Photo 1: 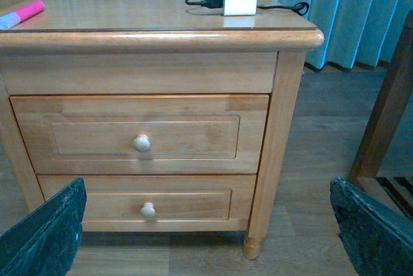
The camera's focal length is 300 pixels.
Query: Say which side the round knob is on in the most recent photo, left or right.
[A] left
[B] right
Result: A
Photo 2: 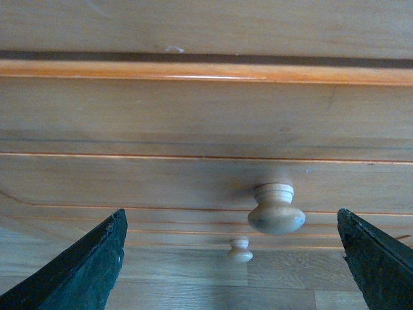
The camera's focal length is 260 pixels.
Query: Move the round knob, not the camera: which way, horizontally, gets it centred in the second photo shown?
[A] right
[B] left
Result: B
